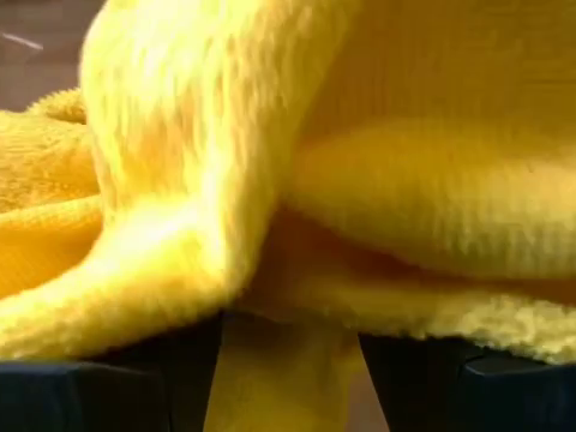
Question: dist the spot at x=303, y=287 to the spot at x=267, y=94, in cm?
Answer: The direct distance between the spot at x=303, y=287 and the spot at x=267, y=94 works out to 3.5 centimetres.

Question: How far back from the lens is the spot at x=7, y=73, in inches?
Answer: The distance from the camera to the spot at x=7, y=73 is 5.4 inches.

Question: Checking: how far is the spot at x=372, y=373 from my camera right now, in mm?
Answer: The spot at x=372, y=373 has a depth from the camera of 92 millimetres.

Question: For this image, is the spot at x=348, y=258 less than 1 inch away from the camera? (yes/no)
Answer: No.

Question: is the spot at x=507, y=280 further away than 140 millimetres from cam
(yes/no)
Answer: No.

